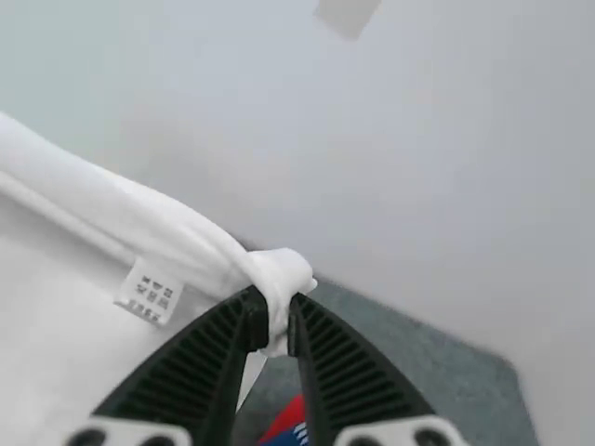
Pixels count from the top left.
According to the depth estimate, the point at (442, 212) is 573 mm from the camera.
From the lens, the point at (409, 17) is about 449 mm away.
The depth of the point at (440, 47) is 462 mm.
